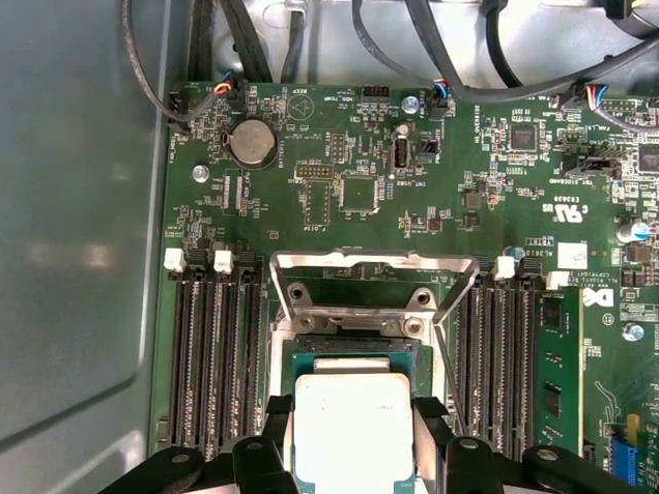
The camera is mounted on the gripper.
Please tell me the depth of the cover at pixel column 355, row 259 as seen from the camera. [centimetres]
18.0 centimetres

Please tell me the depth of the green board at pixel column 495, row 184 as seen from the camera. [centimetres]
18.5 centimetres

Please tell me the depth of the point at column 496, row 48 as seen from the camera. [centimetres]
19.1 centimetres

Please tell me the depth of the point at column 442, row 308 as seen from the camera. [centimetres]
17.5 centimetres

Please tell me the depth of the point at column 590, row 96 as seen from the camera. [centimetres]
16.8 centimetres

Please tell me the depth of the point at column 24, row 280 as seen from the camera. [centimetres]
10.8 centimetres

